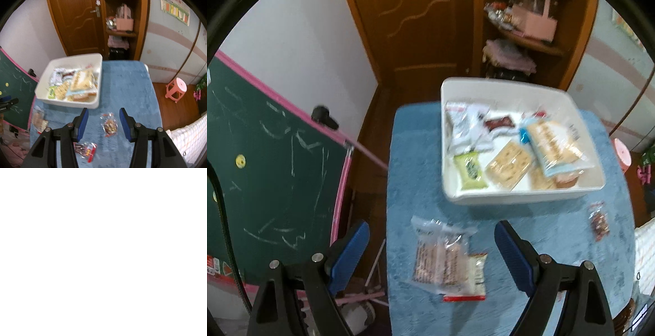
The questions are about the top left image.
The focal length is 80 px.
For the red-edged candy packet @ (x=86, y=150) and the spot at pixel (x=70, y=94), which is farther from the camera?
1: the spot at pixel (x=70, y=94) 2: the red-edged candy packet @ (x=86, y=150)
1
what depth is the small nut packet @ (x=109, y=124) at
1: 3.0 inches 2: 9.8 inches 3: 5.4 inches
2
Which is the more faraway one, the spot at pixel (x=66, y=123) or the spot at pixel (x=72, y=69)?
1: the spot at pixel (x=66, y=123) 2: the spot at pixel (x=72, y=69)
2
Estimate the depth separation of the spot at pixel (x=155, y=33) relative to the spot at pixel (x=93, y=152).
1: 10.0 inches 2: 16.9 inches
1
